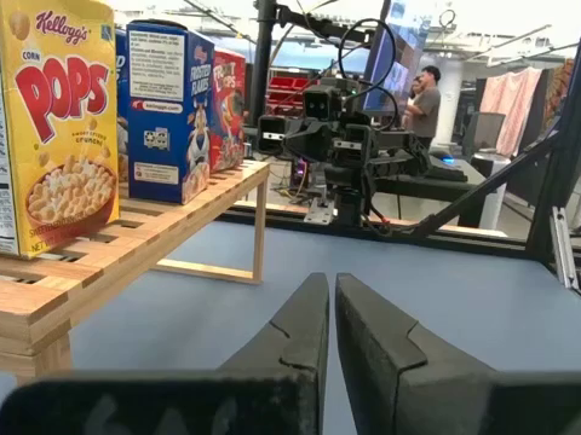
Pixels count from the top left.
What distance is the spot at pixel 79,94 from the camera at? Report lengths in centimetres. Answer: 19.3 centimetres
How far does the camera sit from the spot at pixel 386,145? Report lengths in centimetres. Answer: 80.5 centimetres
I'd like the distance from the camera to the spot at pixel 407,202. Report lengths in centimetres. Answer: 114.9 centimetres
